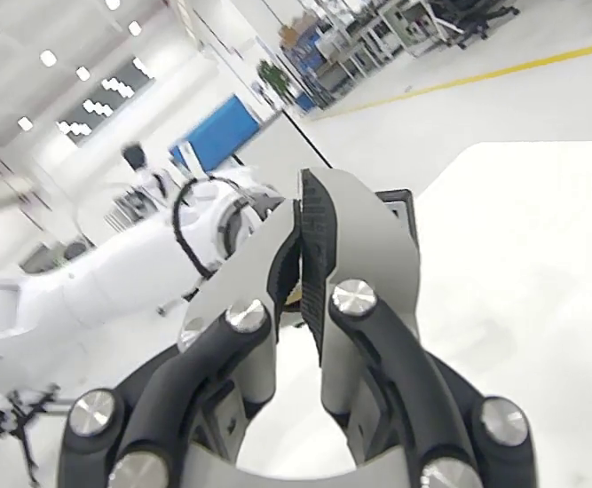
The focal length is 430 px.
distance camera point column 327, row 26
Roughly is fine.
21 ft from the camera.
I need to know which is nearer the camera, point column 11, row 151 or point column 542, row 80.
Point column 542, row 80 is nearer the lens.
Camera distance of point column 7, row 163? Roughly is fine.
Its depth is about 20 ft.
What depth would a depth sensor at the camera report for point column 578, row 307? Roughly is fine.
That's 1 ft.
